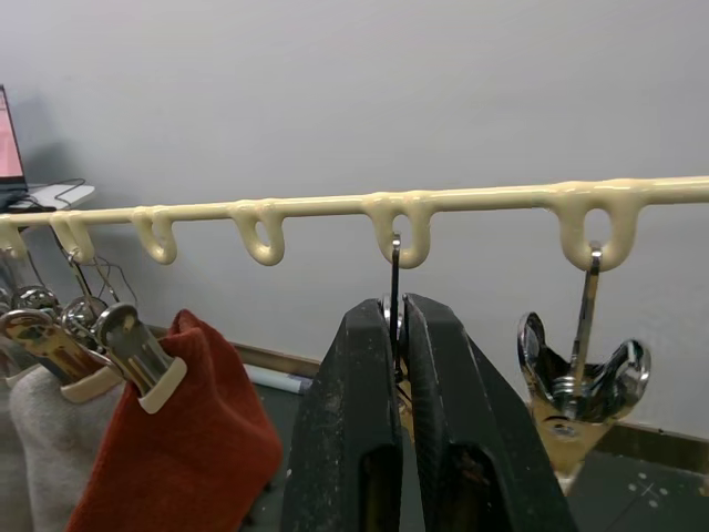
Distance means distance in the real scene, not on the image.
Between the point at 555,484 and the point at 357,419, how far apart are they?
2.9 cm

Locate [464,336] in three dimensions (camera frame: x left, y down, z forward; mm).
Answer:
(-20, 14, 80)

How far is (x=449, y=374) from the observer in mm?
70

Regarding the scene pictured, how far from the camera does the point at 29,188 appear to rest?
945mm

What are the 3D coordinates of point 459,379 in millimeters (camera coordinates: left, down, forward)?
(-17, 19, 69)

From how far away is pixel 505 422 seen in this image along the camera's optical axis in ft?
0.211

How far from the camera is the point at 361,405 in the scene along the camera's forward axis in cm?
6.5

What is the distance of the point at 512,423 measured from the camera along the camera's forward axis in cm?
6.4

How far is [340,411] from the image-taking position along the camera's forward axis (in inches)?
2.54

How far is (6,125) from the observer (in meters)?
0.918

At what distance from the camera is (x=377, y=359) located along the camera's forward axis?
0.074 meters
